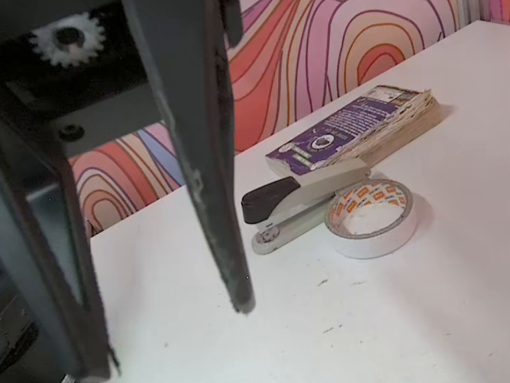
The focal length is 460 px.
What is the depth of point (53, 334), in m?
0.090
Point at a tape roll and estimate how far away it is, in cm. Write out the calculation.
Position in the image: (373, 209)
Edge pixels: (330, 230), (415, 206)
Span in the image = √((415 − 330)² + (230 − 206)²) = 88 px
Physical span ≈ 8.6 cm
Depth = focal length × physical span ÷ span in the image = 460 × 8.6 ÷ 88 = 45.0 cm
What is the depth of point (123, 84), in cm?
13.6
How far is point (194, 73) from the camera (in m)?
0.094
